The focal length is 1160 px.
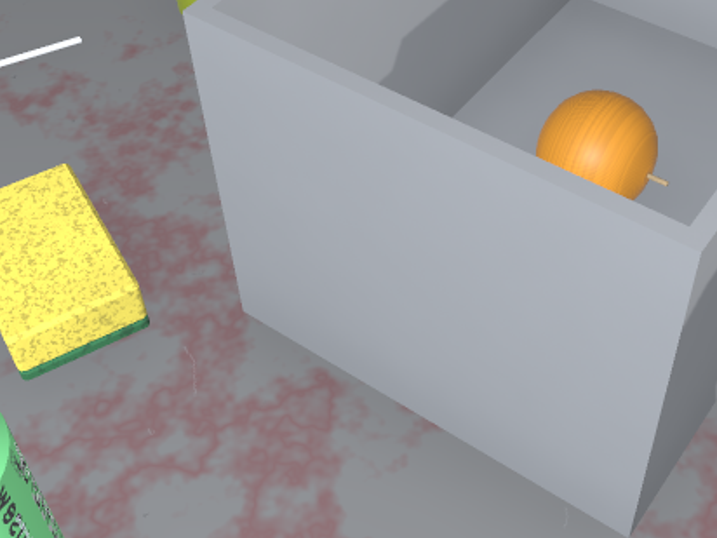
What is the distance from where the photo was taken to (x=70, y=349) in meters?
0.52

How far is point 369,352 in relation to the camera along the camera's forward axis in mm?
487

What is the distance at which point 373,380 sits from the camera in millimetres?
501

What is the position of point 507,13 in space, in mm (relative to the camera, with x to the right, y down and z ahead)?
(79, -137, 611)

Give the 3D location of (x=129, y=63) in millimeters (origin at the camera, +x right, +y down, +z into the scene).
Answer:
(-130, -116, 659)

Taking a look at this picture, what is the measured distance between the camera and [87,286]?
1.683 ft

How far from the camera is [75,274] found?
1.699 feet

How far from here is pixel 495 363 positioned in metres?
0.43

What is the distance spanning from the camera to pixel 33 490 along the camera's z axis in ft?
1.30

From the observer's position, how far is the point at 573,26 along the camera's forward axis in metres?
0.66

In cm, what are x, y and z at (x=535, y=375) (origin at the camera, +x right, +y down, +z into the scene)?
(6.4, 3.9, 41.9)

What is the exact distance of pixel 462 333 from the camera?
43.1 centimetres
